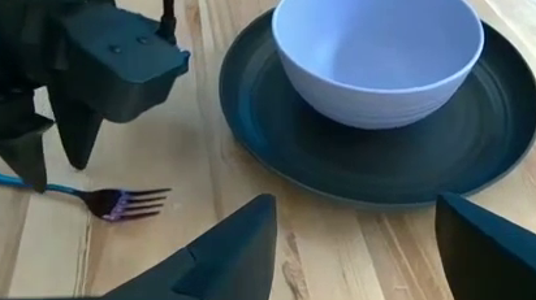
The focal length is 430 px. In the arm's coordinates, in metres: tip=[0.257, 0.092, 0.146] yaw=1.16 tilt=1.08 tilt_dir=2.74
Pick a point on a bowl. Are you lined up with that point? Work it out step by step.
Bowl: pixel (379, 33)
Going straight down, the gripper lands: below the picture
Offset right in the picture ≈ 0.037 m
Offset up in the picture ≈ 0.260 m
Picture right, in the arm's axes = (cos(yaw), sin(yaw)) = (cos(1.16), sin(1.16)) = (0.399, 0.917)
Picture up, in the arm's axes = (-sin(yaw), cos(yaw)) = (-0.917, 0.399)
Move = offset right × picture right + offset up × picture up = 0.037 × (0.399, 0.917) + 0.260 × (-0.917, 0.399) = (-0.224, 0.138) m
New position = tip + move = (0.257, 0.092) + (-0.224, 0.138) = (0.033, 0.230) m
Length of the move = √((-0.224)² + 0.138²) = 0.263 m
Lined up (within 0.02 m)? 0.263 ≥ 0.02, so no
